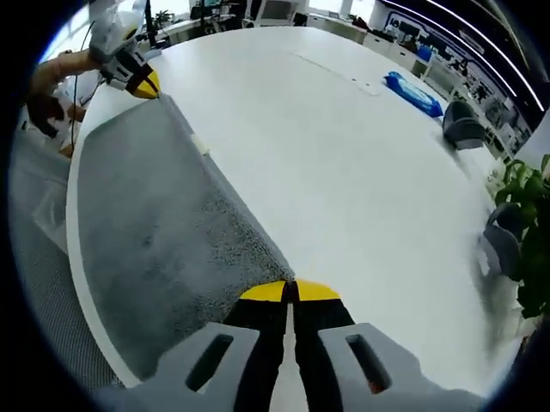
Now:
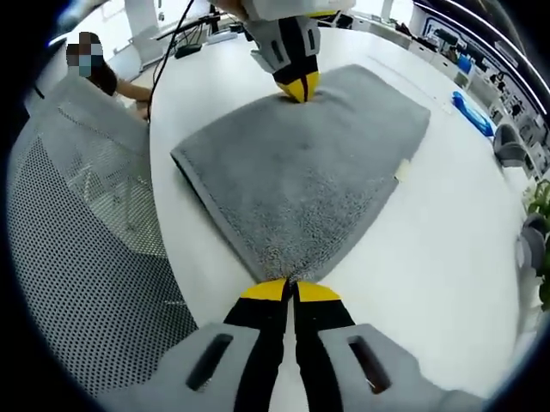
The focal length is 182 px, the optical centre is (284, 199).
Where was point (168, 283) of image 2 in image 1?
[72, 290]
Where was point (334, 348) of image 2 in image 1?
on the gripper
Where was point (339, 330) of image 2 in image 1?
on the gripper
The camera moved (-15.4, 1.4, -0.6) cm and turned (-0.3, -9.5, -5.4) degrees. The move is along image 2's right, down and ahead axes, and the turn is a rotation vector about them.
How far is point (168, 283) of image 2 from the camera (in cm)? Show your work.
In image 1: (72, 290)
Lens distortion: too large to triangulate
Estimated depth ≈ 12.1 cm
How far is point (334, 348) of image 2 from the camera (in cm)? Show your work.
In image 1: it moves with the camera, so can't triangulate
Estimated depth ≈ 4.5 cm
